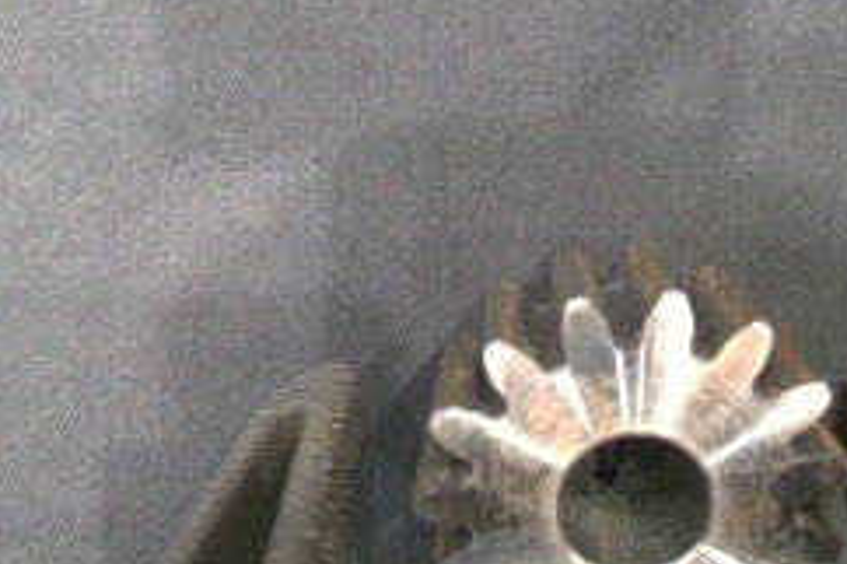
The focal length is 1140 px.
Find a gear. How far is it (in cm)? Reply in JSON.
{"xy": [649, 397], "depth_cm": 10.1}
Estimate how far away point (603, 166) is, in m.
0.12
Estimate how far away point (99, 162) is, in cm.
12.3
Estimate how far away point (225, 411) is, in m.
0.13
